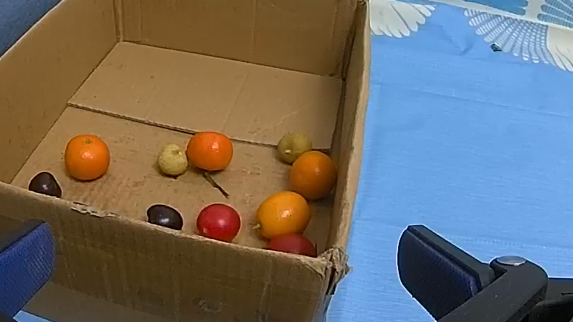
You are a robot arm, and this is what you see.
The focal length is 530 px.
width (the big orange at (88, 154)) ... 1.5 inches
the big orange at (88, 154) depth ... 16.4 inches
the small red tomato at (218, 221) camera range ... 14.5 inches
